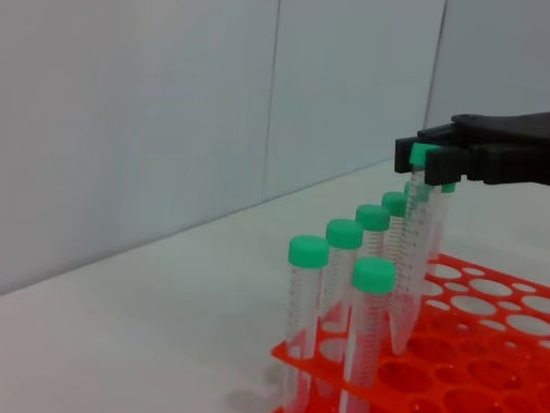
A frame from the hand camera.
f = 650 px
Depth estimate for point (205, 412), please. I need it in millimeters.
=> Point (205, 412) sits about 385 mm away.
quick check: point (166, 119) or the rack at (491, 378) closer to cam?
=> Should be the rack at (491, 378).
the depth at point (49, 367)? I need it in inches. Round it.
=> Depth: 16 in.
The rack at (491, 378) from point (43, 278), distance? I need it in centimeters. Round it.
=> It's about 34 cm.
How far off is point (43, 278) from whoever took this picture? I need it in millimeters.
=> Somewhere near 522 mm.
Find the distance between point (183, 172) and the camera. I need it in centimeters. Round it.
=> It's 61 cm away.
